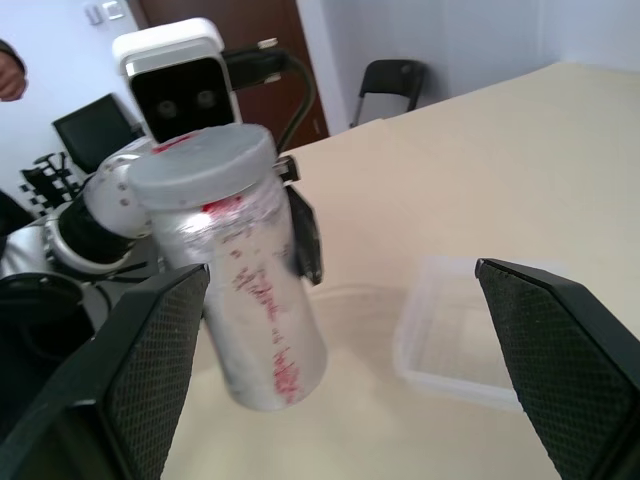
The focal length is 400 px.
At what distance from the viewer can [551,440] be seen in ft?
0.24

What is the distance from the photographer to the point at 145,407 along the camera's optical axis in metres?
0.06

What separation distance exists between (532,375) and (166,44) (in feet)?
0.57

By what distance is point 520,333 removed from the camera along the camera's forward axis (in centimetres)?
8.3

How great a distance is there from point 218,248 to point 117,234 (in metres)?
0.20

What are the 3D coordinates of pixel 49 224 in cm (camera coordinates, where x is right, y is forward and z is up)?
(-20.9, 30.6, 1.1)

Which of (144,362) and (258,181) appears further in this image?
(258,181)

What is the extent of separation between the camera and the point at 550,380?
0.07 metres

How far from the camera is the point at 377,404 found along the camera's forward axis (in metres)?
0.28

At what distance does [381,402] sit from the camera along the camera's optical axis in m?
0.28

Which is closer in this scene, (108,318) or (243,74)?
(108,318)

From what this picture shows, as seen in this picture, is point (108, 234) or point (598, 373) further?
point (108, 234)

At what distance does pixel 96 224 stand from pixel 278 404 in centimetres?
20.4

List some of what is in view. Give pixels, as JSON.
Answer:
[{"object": "box", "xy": [455, 331]}]

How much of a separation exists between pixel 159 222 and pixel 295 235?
5.2cm

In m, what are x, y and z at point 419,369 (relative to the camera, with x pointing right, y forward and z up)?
(0.078, 0.291, -0.097)

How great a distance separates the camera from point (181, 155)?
14.3cm

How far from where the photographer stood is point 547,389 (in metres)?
0.07
